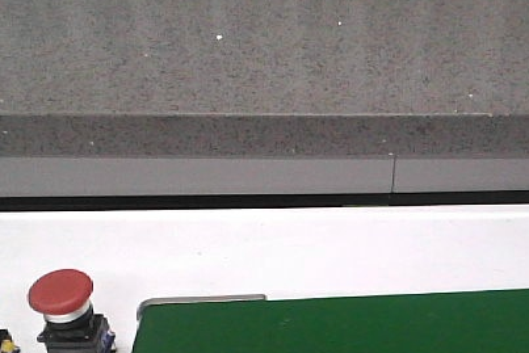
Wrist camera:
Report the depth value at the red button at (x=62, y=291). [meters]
0.405 m
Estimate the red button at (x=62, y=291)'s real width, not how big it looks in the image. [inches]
1.5 in
